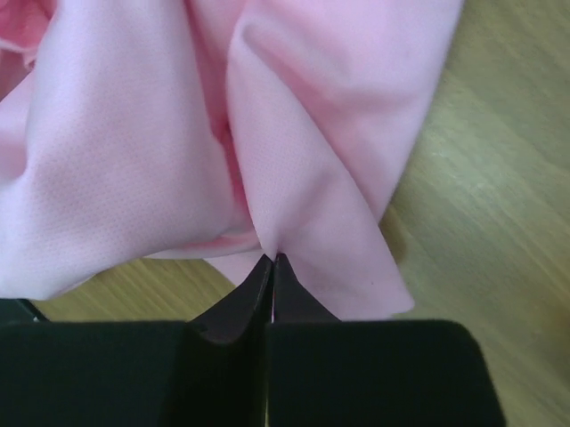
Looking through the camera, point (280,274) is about 12 cm away.
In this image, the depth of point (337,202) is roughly 15 cm.
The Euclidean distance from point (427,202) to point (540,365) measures 11 cm.
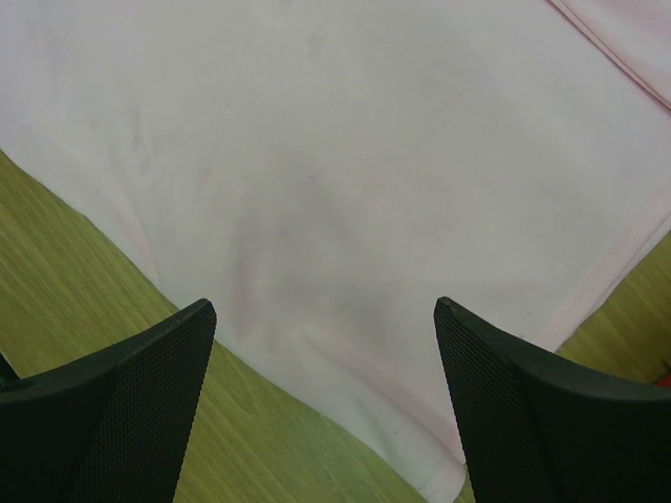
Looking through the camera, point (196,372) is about 13 cm away.
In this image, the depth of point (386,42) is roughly 24 cm.
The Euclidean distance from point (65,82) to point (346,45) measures 18 cm.
